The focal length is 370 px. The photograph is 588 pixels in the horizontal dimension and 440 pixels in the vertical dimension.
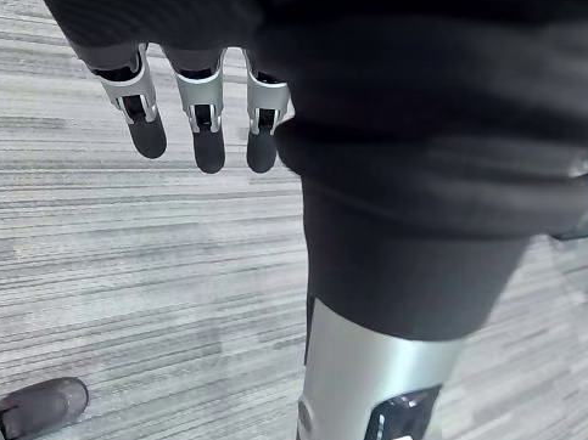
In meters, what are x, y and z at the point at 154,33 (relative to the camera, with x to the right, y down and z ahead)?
(-0.031, -0.042, 0.081)

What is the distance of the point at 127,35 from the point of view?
8.3cm

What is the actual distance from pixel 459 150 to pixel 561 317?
4.390ft

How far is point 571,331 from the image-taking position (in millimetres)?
1124

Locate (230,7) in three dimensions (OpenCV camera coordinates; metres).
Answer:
(-0.012, -0.039, 0.067)

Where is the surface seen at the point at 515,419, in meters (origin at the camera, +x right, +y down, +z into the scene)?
(0.528, 0.479, 0.911)

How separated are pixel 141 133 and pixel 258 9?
4.87 inches

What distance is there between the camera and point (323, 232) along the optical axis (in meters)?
0.066

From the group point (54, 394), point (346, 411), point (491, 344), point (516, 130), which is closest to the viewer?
point (516, 130)

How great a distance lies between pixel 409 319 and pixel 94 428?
0.582 m

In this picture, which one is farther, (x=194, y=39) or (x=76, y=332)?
(x=76, y=332)

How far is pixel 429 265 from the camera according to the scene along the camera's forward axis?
62 mm

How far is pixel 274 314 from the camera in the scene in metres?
0.647

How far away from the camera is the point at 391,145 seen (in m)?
0.054

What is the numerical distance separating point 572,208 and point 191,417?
23.98 inches

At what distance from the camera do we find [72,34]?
3.46 inches

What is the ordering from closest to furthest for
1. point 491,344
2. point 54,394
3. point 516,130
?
point 516,130, point 54,394, point 491,344

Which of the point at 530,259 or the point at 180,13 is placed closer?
the point at 180,13

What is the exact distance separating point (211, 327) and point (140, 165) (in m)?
0.287

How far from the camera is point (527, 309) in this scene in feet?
3.410

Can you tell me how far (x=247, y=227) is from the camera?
656 millimetres

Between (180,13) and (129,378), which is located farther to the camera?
(129,378)

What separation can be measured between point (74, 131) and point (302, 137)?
1.987ft
